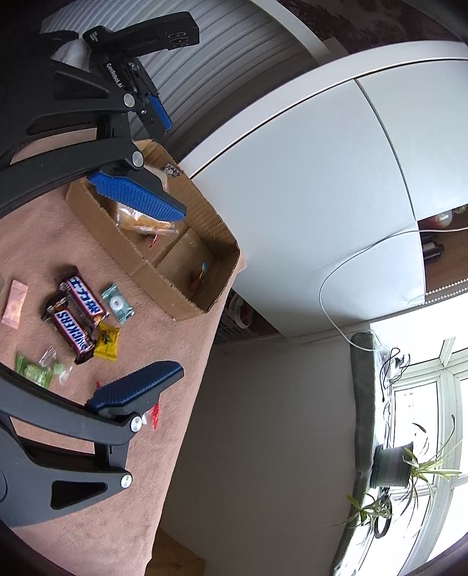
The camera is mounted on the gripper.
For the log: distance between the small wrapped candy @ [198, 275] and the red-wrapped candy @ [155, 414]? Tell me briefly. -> 219 mm
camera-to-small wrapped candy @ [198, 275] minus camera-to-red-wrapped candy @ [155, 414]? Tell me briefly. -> The small wrapped candy @ [198, 275] is 122 mm farther back.
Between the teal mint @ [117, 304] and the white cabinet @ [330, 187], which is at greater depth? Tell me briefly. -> It would be the white cabinet.
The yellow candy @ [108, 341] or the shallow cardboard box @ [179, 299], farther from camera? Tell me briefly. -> The shallow cardboard box is more distant.
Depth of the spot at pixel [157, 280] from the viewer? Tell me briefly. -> 252 mm from the camera.
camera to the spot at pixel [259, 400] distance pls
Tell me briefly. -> 691 mm or so.
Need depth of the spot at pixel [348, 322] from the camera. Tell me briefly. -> The camera is 650 mm from the spot at pixel [348, 322].
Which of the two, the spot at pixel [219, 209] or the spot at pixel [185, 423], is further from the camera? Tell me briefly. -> I'd go with the spot at pixel [219, 209].
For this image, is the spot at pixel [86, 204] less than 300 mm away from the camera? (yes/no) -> Yes.
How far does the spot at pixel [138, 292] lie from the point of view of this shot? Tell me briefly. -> It's about 279 mm away.
